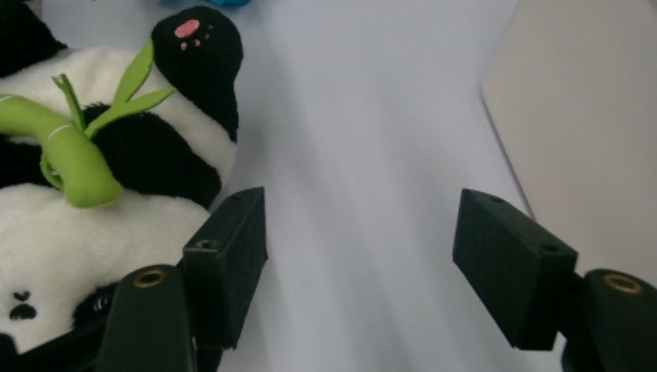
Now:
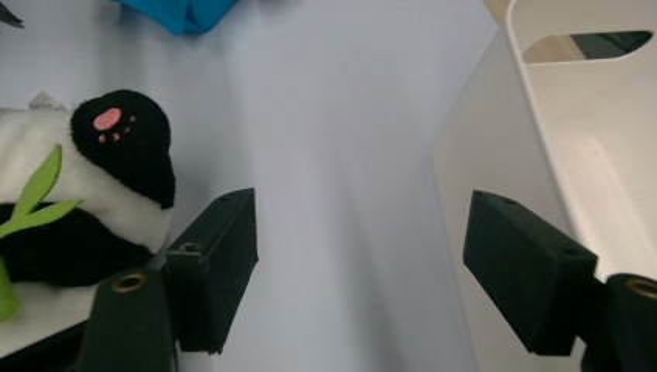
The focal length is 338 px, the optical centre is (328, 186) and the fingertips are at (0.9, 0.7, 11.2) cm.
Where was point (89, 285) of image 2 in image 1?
[172, 195]
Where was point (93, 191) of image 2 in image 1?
[172, 107]
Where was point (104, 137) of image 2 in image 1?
[186, 43]
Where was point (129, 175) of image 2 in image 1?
[204, 92]
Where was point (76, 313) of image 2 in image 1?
[167, 214]
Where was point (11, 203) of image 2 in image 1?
[105, 104]
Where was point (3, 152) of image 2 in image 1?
[91, 67]
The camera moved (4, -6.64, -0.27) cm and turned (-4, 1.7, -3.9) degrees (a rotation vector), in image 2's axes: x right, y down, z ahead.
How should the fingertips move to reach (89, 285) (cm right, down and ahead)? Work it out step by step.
In image 1: (172, 195)
Lens distortion: small
Without the rotation = (172, 195) rotated by (4, -1.7, 3.9) degrees = (160, 160)
Disparity in y = 160 - 285 = -125 px
Pixels from centre = 160 - 186 = -26 px
Depth = (focal length * move down - pixels from centre * move ahead) / disparity = (338 * (-6.64) - (-26) * (-0.27)) / (-125) = (-2244.32 - 7.02) / (-125) = -2251.34 / (-125) = 18.0 cm
Right of the camera ≈ -12.9 cm
Down from the camera ≈ 5.4 cm
From the fingertips = (right, down, depth) - fingertips = (-12.9, 5.4, 18.0) - (0.9, 0.7, 11.2) = (-13.8, 4.7, 6.8) cm
Is that point where the fingertips would close? no
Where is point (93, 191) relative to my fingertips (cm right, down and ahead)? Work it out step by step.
In image 1: (172, 107)
Lens distortion: small
Without the rotation = (172, 107) rotated by (4, -1.7, 3.9) degrees = (163, 69)
Disparity in y = 69 - 191 = -122 px
Pixels from centre = 69 - 186 = -117 px
Depth = (focal length * move down - pixels from centre * move ahead) / disparity = (338 * (-6.64) - (-117) * (-0.27)) / (-122) = (-2244.32 - 31.59) / (-122) = -2275.91 / (-122) = 18.7 cm
Right of the camera ≈ -13.2 cm
Down from the camera ≈ 0.3 cm
From the fingertips = (right, down, depth) - fingertips = (-13.2, 0.3, 18.7) - (0.9, 0.7, 11.2) = (-14.1, -0.4, 7.5) cm
Is that point where the fingertips would close? no
